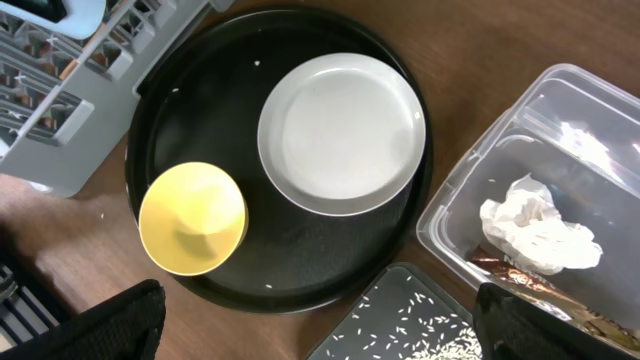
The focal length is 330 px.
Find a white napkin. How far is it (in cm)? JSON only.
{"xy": [550, 245], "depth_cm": 29.5}
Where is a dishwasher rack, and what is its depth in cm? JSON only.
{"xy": [72, 79], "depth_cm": 33.6}
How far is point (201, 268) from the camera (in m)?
0.34
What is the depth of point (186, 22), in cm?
40.1
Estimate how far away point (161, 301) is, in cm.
9.7
